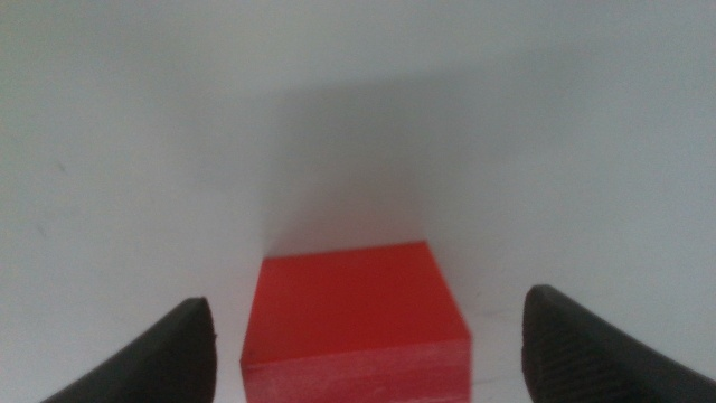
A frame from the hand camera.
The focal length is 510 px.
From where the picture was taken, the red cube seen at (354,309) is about twelve centimetres away.
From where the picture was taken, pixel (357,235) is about fifteen centimetres away.
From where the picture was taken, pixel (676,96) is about fifteen centimetres away.
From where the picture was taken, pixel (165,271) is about fourteen centimetres away.
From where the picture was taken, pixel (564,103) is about fifteen centimetres away.
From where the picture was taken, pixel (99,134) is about thirteen centimetres away.
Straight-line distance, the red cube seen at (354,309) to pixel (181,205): five centimetres.
